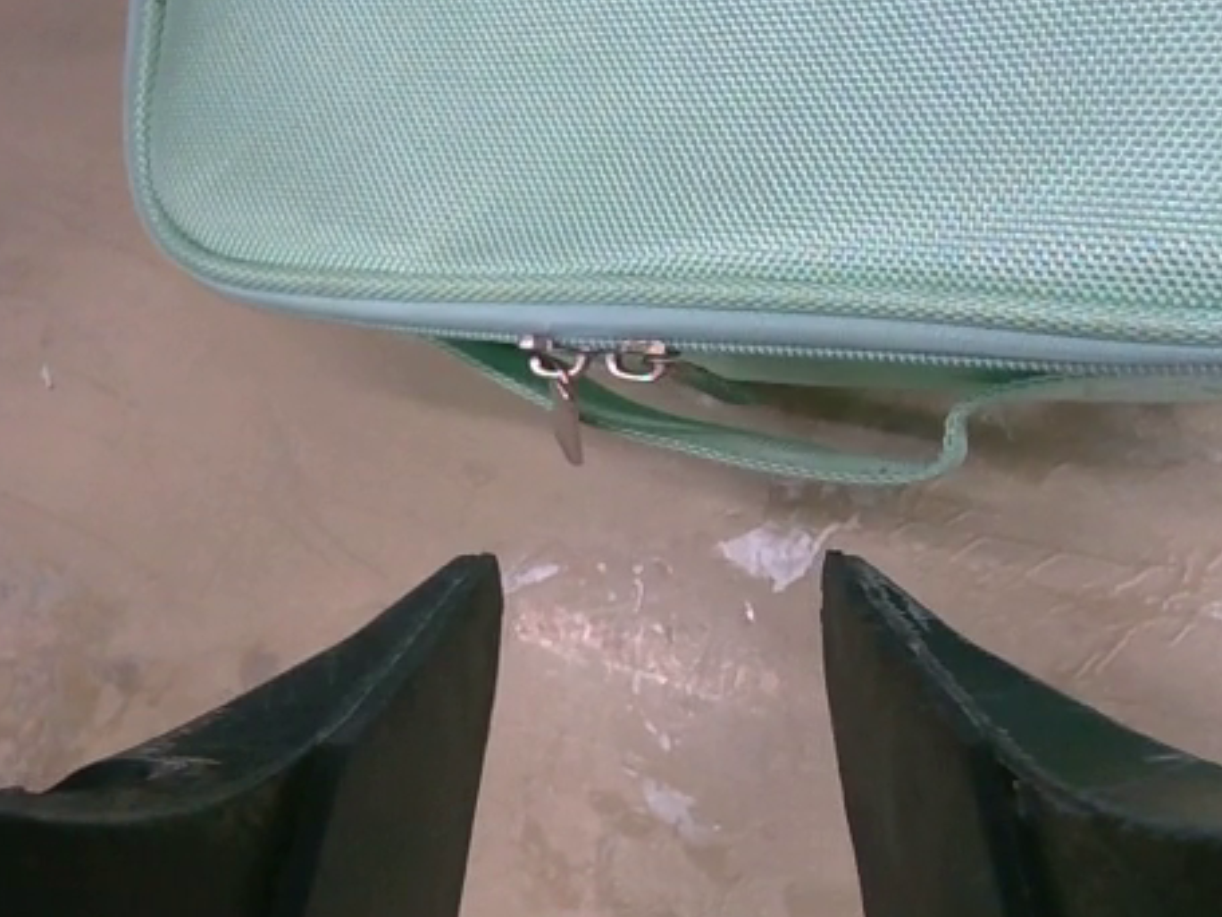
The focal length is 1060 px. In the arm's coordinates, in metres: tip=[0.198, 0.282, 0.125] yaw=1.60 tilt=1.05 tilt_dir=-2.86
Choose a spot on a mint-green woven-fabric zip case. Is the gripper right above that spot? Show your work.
Mint-green woven-fabric zip case: at (1067, 89)
Spot straight below the gripper: (845, 579)
Offset right in the image ≈ 0.058 m
Offset up in the image ≈ 0.069 m
Image right, in the arm's axes = (cos(yaw), sin(yaw)) = (cos(1.60), sin(1.60)) = (-0.029, 1.000)
Image up, in the arm's axes = (-sin(yaw), cos(yaw)) = (-1.000, -0.029)
Move = offset right × image right + offset up × image up = 0.058 × (-0.029, 1.000) + 0.069 × (-1.000, -0.029) = (-0.071, 0.056) m
Goal = tip + move = (0.198, 0.282) + (-0.071, 0.056) = (0.127, 0.338) m
Distance to move = √((-0.071)² + 0.056²) = 0.090 m
Lined up (within 0.02 m)? 0.090 ≥ 0.02, so no
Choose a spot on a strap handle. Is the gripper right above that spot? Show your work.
Strap handle: at (783, 457)
Spot straight below the gripper: (845, 579)
Offset right in the image ≈ -0.011 m
Offset up in the image ≈ 0.029 m
Image right, in the arm's axes = (cos(yaw), sin(yaw)) = (cos(1.60), sin(1.60)) = (-0.029, 1.000)
Image up, in the arm's axes = (-sin(yaw), cos(yaw)) = (-1.000, -0.029)
Move = offset right × image right + offset up × image up = -0.011 × (-0.029, 1.000) + 0.029 × (-1.000, -0.029) = (-0.029, -0.012) m
Goal = tip + move = (0.198, 0.282) + (-0.029, -0.012) = (0.169, 0.270) m
Distance to move = √((-0.029)² + (-0.012)²) = 0.031 m
Lined up (within 0.02 m)? 0.031 ≥ 0.02, so no
